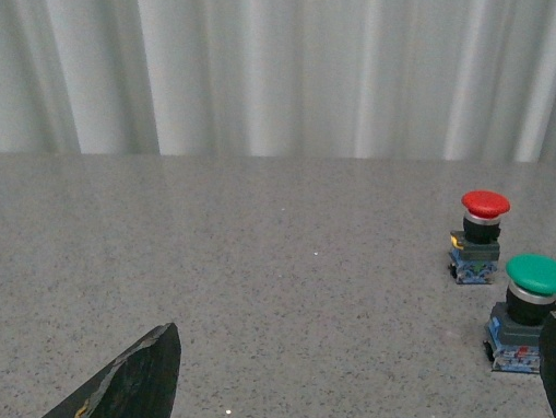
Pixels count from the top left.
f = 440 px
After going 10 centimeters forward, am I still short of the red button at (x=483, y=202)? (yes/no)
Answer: yes
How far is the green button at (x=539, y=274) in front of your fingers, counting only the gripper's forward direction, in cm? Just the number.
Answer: 14.0
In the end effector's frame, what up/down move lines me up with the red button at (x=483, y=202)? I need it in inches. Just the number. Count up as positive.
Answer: -3.2
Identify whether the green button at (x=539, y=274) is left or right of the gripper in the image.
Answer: right
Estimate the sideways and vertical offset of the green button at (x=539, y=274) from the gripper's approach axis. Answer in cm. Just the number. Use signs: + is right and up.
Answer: (12.9, -7.9)
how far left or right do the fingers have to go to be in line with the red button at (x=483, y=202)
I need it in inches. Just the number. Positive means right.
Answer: 5.2
